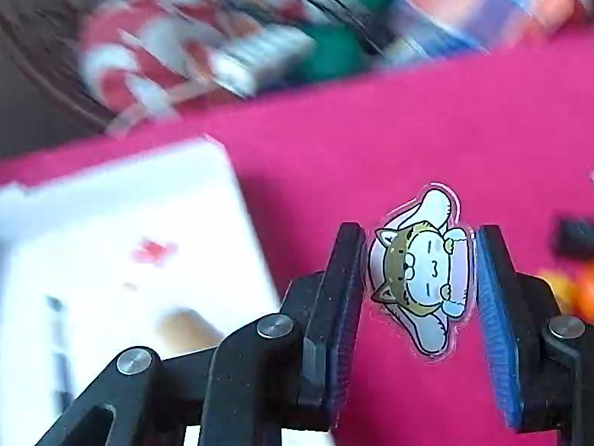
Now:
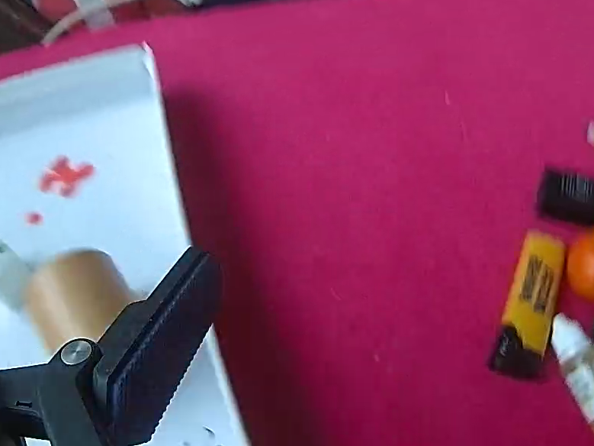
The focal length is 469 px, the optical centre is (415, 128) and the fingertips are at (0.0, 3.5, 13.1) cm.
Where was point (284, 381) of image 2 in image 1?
[357, 400]
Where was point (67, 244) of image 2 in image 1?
[165, 306]
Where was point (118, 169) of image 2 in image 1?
[200, 243]
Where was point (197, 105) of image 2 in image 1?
[265, 187]
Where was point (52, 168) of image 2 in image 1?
[140, 244]
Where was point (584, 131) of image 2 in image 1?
[591, 181]
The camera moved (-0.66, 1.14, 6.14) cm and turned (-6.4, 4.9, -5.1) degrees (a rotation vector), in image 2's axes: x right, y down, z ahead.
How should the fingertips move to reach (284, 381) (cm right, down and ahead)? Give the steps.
Match in image 1: (357, 400)
Lens distortion: too large to triangulate
Depth by eye ≈ 18.2 cm
Right of the camera ≈ -5.9 cm
Down from the camera ≈ 11.3 cm
Offset = (right, down, depth) − fingertips = (-5.9, 11.3, 18.2) − (0.0, 3.5, 13.1) = (-5.9, 7.8, 5.1) cm
Would closing now pinch that exact spot? no
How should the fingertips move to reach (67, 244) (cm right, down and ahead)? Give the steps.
Match in image 1: (165, 306)
Lens distortion: too large to triangulate
Depth by eye ≈ 20.5 cm
Right of the camera ≈ -19.6 cm
Down from the camera ≈ 6.6 cm
Offset = (right, down, depth) − fingertips = (-19.6, 6.6, 20.5) − (0.0, 3.5, 13.1) = (-19.6, 3.1, 7.4) cm
Would closing now pinch that exact spot? no
